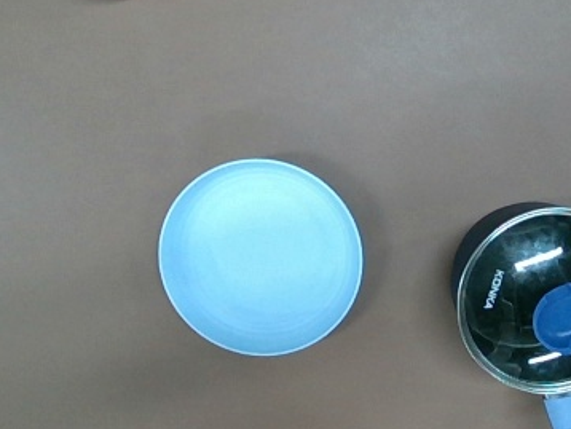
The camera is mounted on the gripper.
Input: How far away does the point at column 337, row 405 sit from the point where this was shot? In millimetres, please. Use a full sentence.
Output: From the lens, the point at column 337, row 405 is about 647 mm away.
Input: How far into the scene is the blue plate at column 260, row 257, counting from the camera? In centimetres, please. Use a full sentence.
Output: The blue plate at column 260, row 257 is at a depth of 62.9 cm.
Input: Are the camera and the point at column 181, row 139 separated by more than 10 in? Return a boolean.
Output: true
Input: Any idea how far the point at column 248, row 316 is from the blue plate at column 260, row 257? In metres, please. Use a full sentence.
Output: The Euclidean distance from the point at column 248, row 316 to the blue plate at column 260, row 257 measures 0.062 m.
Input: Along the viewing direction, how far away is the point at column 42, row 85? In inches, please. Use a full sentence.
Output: Seen from the camera, the point at column 42, row 85 lies at a depth of 24.9 in.
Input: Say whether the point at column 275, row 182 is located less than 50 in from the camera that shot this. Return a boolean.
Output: true
